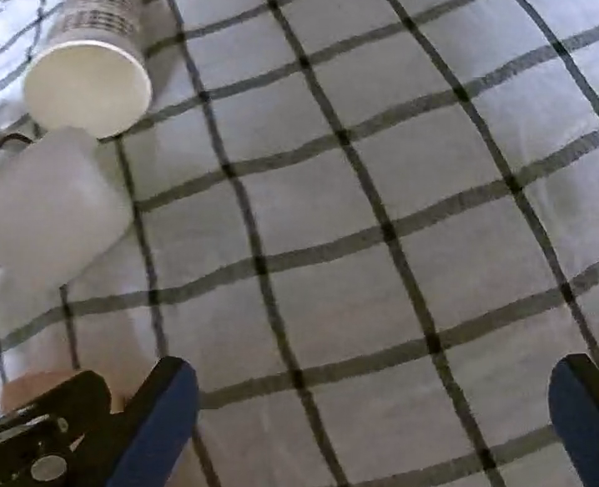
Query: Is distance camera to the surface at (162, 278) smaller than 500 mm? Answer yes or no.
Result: yes
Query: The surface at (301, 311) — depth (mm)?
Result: 224 mm
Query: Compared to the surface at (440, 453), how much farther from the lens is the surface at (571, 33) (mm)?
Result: 33 mm
